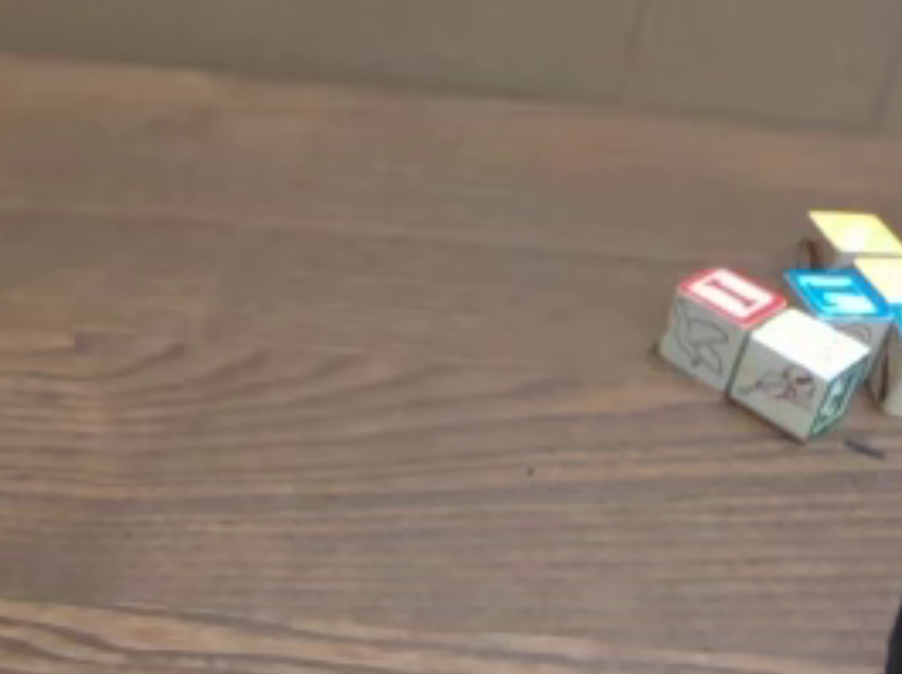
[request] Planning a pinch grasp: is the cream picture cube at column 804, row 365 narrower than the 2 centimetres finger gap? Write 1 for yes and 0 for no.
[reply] 0
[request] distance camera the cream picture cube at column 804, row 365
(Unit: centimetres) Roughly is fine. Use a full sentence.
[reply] The camera sees the cream picture cube at column 804, row 365 at a depth of 37 centimetres.
